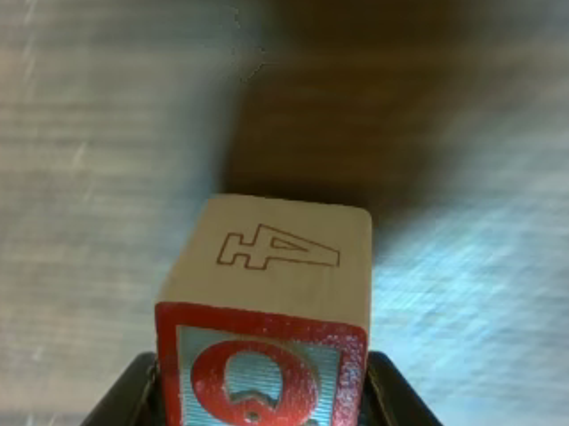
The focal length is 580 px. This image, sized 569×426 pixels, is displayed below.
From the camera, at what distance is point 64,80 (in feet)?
0.347

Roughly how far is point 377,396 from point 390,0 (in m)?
0.060

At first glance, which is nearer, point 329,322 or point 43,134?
point 329,322

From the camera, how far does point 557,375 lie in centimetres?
11.9

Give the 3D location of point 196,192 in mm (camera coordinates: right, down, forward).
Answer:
(-17, -4, 113)

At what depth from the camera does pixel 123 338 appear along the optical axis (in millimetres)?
135

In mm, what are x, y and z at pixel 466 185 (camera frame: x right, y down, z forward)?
(32, -5, 103)

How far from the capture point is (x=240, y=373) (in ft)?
0.292

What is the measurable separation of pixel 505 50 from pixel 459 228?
1.29 inches

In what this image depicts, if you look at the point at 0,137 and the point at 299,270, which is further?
the point at 0,137

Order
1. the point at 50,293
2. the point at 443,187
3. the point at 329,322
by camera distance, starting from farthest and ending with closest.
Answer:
the point at 50,293 → the point at 443,187 → the point at 329,322

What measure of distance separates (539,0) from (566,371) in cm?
7.3

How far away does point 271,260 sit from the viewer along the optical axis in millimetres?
93

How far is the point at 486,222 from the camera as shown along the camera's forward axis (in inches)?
4.17

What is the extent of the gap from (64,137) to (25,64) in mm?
16

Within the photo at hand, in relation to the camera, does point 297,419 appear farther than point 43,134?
No

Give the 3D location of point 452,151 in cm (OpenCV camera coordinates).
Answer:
(2.9, -1.1, 10.1)

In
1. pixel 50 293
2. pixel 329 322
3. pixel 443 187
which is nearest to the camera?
pixel 329 322

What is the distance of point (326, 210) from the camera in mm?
105

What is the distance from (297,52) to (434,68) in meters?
0.023

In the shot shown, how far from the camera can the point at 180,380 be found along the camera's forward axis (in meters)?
0.091

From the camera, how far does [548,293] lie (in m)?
0.111

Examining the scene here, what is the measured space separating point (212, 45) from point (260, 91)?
12mm
